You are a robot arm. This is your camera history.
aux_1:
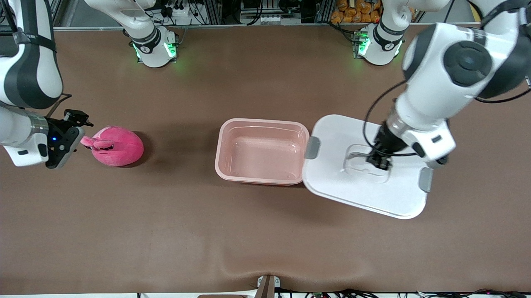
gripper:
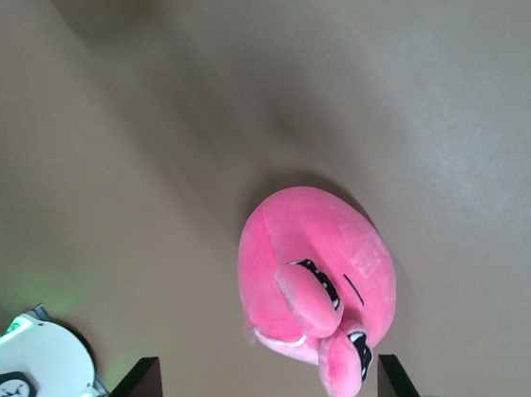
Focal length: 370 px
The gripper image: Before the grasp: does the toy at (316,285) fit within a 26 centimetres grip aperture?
Yes.
